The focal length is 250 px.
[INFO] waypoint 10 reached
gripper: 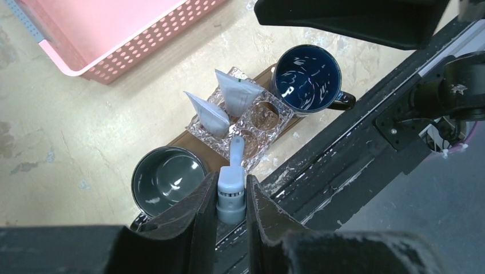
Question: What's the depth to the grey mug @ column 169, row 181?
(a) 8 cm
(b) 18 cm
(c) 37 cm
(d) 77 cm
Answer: c

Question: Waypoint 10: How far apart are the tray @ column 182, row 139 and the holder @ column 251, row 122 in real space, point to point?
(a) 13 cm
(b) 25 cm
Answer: a

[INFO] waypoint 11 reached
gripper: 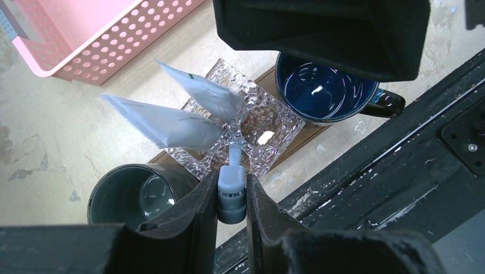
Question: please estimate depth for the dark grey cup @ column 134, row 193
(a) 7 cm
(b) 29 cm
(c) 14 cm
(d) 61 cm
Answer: b

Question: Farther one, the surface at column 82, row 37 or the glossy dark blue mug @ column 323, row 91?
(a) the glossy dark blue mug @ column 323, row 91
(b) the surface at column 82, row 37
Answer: b

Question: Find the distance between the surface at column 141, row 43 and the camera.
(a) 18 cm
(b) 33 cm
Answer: b

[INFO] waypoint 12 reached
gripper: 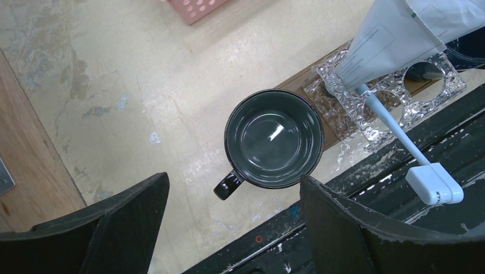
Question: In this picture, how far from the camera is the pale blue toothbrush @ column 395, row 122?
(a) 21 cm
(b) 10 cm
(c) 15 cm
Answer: a

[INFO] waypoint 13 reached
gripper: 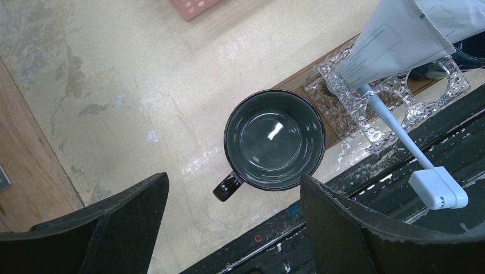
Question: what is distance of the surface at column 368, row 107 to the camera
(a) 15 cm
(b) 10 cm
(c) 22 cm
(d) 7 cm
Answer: c

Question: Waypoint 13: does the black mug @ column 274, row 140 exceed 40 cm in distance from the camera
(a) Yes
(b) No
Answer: b

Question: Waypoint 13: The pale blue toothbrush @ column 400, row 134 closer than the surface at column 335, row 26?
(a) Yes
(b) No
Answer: a

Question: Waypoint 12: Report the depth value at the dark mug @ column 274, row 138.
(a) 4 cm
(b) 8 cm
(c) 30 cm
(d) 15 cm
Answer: c

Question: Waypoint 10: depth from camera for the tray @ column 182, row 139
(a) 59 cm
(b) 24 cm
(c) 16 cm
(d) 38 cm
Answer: d

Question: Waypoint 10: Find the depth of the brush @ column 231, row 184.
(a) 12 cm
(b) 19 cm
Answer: a

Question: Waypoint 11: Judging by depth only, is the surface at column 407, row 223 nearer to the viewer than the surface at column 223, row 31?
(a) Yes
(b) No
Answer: b

